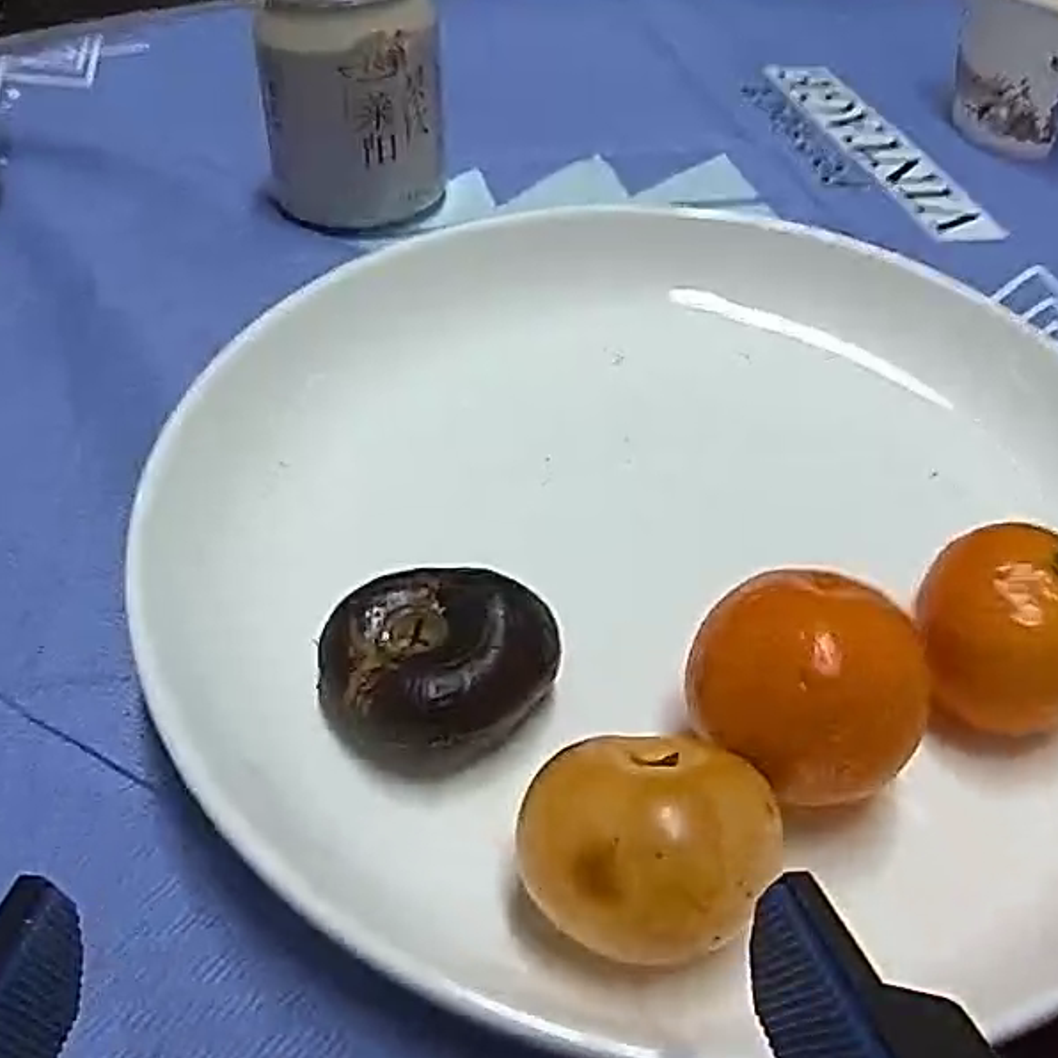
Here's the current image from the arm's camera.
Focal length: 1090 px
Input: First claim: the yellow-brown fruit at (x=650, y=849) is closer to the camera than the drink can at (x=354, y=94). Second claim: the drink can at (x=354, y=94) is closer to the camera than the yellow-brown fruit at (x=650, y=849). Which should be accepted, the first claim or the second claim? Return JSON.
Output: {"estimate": "the first claim"}
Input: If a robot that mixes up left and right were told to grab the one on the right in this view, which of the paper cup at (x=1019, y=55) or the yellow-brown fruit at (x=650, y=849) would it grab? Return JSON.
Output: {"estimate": "the yellow-brown fruit"}
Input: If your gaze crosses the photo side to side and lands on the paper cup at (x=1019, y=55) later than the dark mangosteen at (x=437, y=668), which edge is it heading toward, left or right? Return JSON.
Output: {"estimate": "right"}
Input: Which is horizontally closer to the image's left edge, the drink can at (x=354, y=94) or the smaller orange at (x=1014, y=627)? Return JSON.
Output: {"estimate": "the drink can"}
